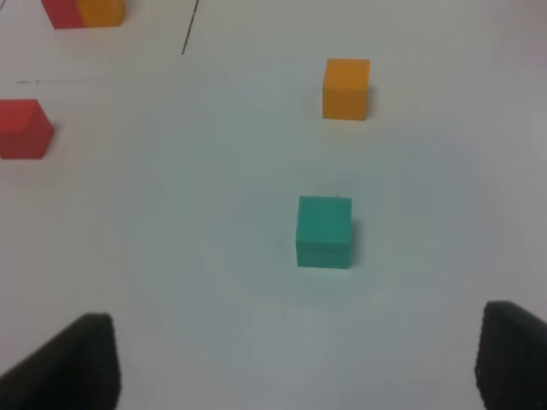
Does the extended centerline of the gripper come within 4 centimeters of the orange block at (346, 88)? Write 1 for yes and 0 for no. 0
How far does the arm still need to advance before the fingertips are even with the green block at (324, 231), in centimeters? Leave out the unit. 24.9
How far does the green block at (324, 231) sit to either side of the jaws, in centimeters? right 4.2
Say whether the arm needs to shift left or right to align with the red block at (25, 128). left
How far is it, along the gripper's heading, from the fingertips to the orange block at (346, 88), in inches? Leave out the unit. 14.9
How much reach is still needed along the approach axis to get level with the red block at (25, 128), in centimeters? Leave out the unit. 37.8
